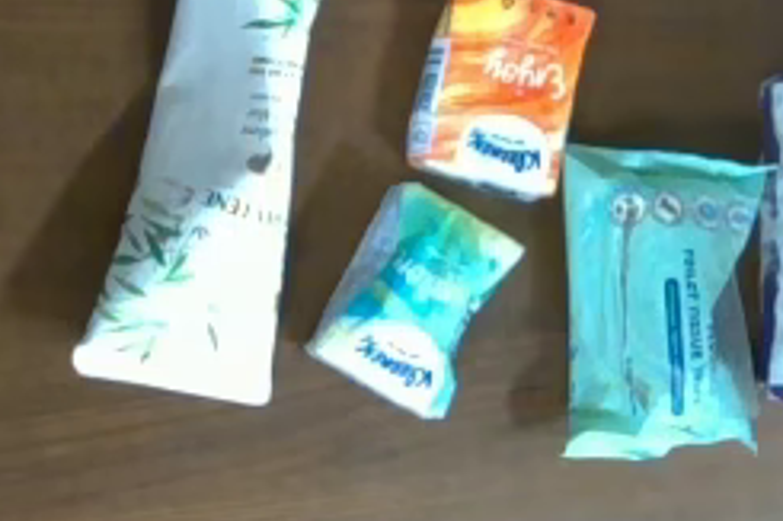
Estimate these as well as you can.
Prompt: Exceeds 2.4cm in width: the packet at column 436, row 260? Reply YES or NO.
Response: YES

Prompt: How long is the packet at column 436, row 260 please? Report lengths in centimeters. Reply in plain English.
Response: Estimated 7.2cm.

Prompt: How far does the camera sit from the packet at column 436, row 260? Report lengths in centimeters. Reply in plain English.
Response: Roughly 36.7cm.

